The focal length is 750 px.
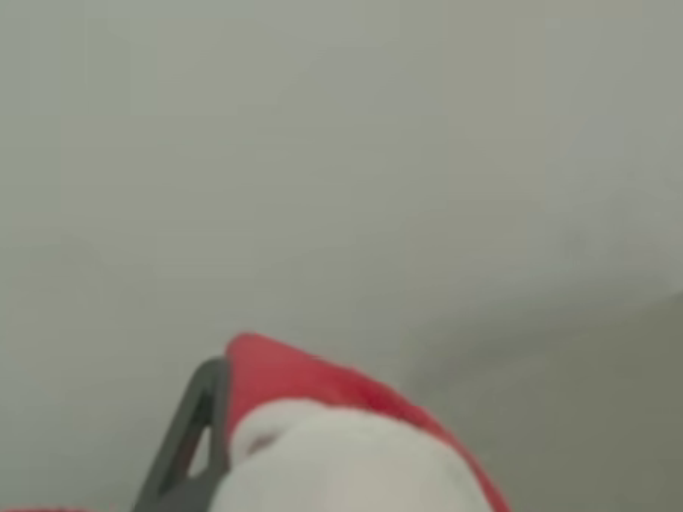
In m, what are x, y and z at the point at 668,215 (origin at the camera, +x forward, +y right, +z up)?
(0.877, 0.358, 0.042)

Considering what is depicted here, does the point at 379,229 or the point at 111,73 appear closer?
the point at 111,73

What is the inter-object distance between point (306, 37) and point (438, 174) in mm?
180

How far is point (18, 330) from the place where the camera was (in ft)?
1.584

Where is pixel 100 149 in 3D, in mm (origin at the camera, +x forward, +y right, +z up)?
(472, -157, 69)

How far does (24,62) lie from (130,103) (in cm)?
7.0

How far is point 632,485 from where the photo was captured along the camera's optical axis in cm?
32.4

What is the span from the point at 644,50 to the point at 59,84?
1.783 ft

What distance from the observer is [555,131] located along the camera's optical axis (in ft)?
2.337

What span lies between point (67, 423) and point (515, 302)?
463 millimetres

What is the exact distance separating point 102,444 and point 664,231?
66.0 centimetres

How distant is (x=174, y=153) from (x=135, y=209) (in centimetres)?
4.7

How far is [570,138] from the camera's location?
2.394ft

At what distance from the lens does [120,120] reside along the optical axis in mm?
473

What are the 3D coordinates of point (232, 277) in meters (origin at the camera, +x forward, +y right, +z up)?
(0.570, -0.087, -0.017)

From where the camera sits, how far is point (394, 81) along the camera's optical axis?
58.7 centimetres

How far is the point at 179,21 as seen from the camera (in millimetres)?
473

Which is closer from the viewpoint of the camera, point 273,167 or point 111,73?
point 111,73

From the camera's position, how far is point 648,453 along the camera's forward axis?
0.344m

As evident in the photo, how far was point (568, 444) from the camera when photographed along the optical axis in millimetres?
353
